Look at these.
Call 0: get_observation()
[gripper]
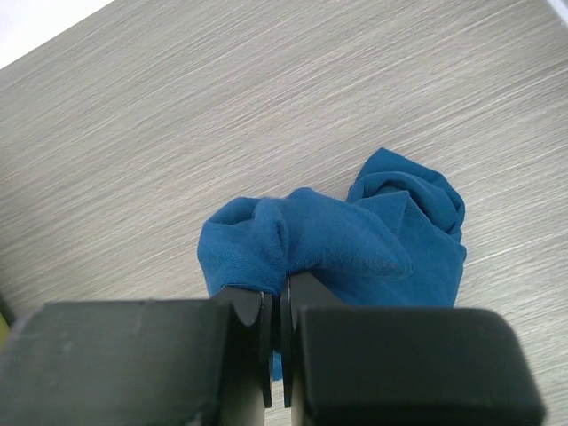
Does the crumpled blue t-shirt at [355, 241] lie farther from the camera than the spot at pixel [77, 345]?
Yes.
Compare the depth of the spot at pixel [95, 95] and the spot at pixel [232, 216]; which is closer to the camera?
The spot at pixel [232, 216] is nearer.
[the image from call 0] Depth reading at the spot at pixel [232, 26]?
Estimated at 0.456 m.
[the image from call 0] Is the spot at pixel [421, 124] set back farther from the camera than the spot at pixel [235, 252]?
Yes.
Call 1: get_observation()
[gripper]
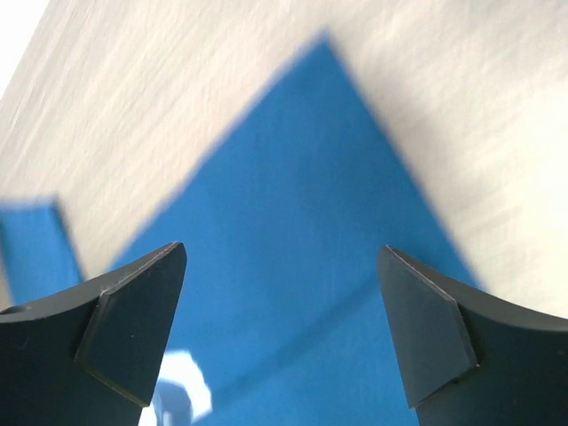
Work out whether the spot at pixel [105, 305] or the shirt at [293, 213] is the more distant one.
I'd go with the shirt at [293, 213].
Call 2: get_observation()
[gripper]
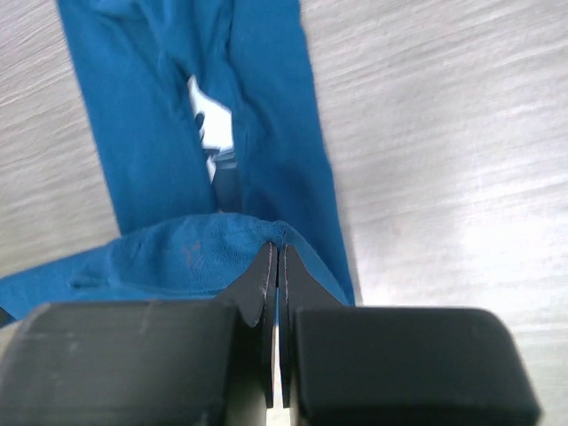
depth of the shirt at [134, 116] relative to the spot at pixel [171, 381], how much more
About 0.302 m.
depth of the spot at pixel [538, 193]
I'd estimate 0.244 m.
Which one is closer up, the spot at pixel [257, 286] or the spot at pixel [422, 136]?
Going with the spot at pixel [257, 286].
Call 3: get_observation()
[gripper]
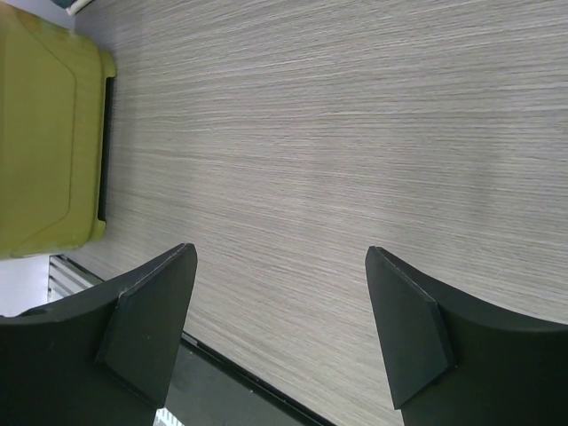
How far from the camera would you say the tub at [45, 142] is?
About 0.487 m.
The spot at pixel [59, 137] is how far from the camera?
0.501 m from the camera.
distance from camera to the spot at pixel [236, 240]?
Maybe 0.391 m.
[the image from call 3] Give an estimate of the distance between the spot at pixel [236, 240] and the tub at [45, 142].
About 0.327 m, straight-line.
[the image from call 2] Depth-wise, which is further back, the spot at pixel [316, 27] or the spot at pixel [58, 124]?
It would be the spot at pixel [58, 124].
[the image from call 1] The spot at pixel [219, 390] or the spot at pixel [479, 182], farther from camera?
That's the spot at pixel [219, 390].
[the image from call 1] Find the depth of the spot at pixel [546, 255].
0.190 m from the camera.
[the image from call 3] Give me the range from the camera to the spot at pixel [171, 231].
I'd estimate 0.467 m.
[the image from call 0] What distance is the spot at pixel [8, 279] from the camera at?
0.467 m, roughly.
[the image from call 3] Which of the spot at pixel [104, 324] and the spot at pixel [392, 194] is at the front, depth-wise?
I'd say the spot at pixel [104, 324].
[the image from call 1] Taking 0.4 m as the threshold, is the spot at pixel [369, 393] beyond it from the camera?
No.
